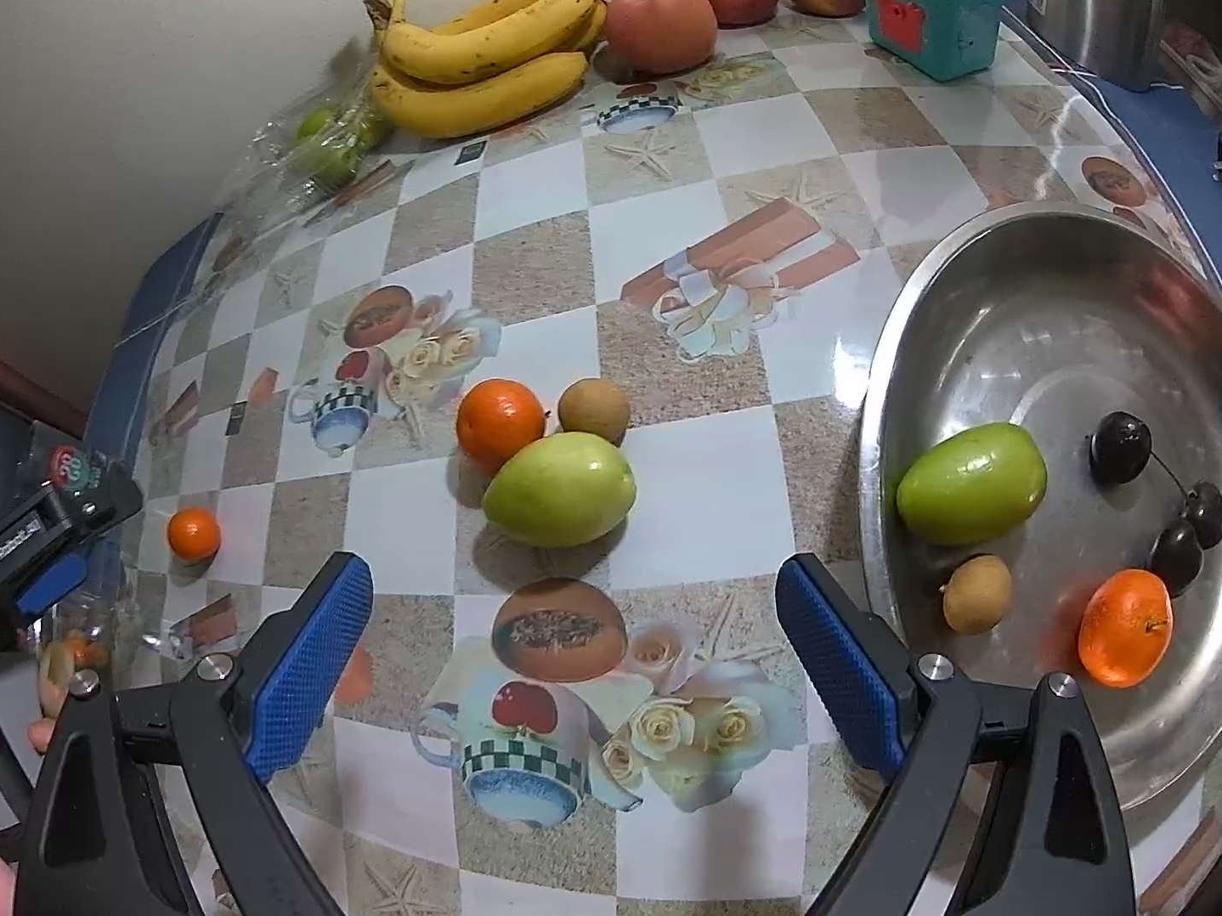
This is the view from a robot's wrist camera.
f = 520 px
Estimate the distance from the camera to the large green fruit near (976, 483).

118 millimeters

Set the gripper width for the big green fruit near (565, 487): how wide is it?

51 millimeters

